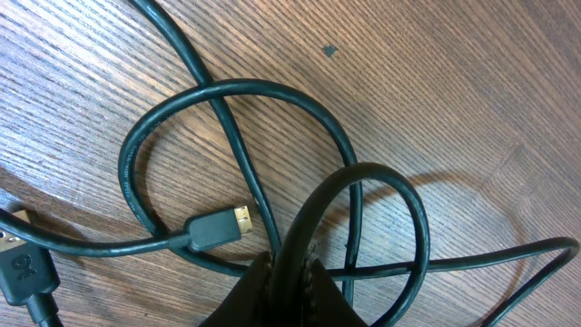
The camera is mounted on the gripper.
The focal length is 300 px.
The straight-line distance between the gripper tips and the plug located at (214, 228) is 4.3 cm.
